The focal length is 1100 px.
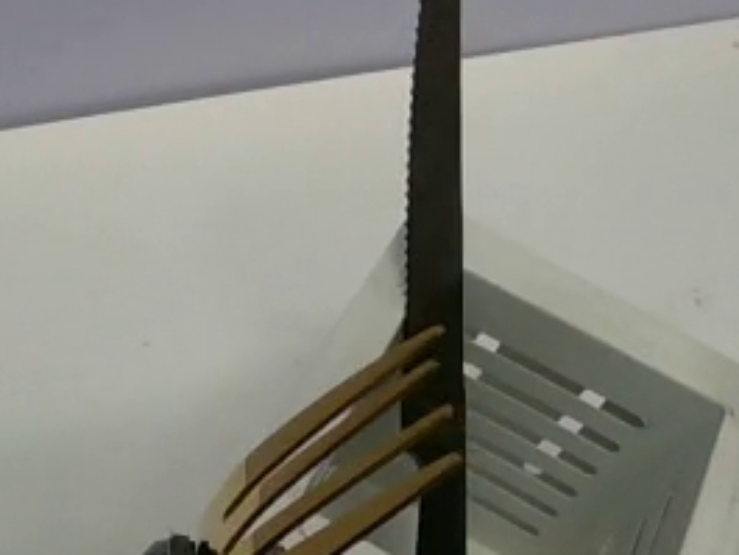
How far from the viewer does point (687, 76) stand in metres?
0.546

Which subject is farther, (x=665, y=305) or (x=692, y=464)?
(x=665, y=305)

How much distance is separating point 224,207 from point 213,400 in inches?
3.34

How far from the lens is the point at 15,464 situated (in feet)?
1.080

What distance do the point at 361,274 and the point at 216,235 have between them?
56 mm

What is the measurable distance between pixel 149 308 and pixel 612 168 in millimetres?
220

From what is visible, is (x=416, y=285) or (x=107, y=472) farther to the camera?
(x=107, y=472)

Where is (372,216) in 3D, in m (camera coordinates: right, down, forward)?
(0.000, -0.023, 0.436)

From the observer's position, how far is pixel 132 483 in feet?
1.104

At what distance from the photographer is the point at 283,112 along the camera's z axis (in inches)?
17.95

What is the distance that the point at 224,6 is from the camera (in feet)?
1.367

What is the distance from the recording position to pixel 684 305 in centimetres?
45.5

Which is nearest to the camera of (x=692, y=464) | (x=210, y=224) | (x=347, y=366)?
(x=347, y=366)

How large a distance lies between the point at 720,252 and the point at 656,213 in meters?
0.031

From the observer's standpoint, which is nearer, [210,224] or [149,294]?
[149,294]

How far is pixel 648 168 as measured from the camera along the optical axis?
49.9 cm

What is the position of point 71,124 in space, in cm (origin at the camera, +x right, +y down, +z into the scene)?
(-11.4, -5.8, 41.9)

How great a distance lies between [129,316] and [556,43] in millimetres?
258

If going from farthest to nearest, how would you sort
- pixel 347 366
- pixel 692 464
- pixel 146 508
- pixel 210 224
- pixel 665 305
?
1. pixel 665 305
2. pixel 210 224
3. pixel 146 508
4. pixel 692 464
5. pixel 347 366

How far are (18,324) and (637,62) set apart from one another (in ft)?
1.058

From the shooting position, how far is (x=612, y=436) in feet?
0.895

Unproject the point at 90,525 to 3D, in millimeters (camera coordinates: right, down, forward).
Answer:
(-86, 76, 324)

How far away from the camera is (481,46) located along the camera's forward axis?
0.507 m
